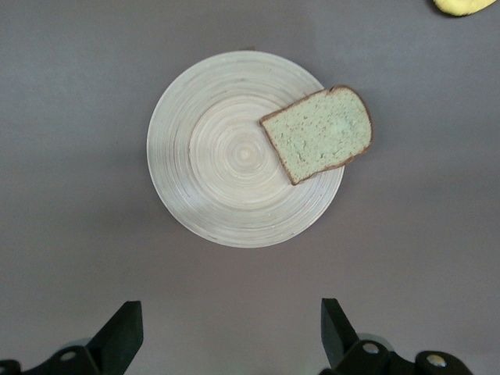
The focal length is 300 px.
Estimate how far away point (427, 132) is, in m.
0.479
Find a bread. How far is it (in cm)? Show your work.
Pixel: (318, 133)
Opposite edges: (277, 153), (367, 111)
Size in the image = √((367 - 277)² + (153 - 111)²) = 99 px
Actual size ≈ 13.9 cm
Distance = focal length · actual size / size in the image = 300 · 13.9 / 99 = 42.1 cm
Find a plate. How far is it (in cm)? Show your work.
Pixel: (219, 177)
Opposite edges: (217, 55), (265, 245)
Size in the image = √((265 - 217)² + (245 - 55)²) = 196 px
Actual size ≈ 30.2 cm
Distance = focal length · actual size / size in the image = 300 · 30.2 / 196 = 46.2 cm
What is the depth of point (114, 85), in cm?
47.2
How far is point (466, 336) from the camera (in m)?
0.587
